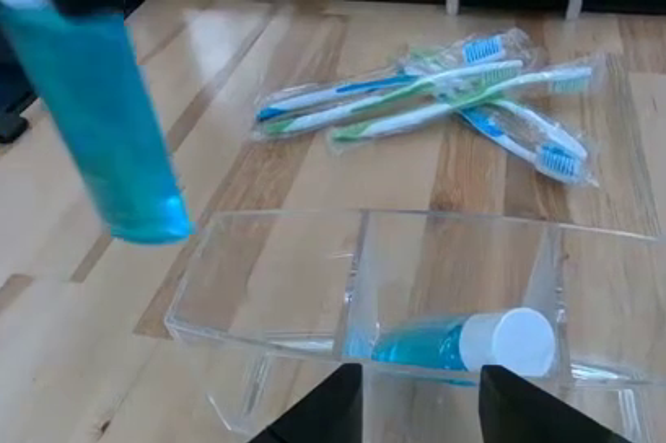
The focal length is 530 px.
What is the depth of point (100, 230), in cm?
31.3
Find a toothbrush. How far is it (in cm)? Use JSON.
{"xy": [499, 70], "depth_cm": 36.3}
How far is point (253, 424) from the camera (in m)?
0.230
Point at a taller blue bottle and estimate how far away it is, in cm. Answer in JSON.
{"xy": [75, 54], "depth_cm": 12.4}
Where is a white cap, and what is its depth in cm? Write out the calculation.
Location: (507, 339)
Opposite edges: (460, 342), (554, 342)
Apparent size = 554 - 460 = 94 px
True size ~ 2.5 cm
Depth = focal length * true size / apparent size = 530 * 2.5 / 94 = 14.1 cm
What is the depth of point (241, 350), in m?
0.254
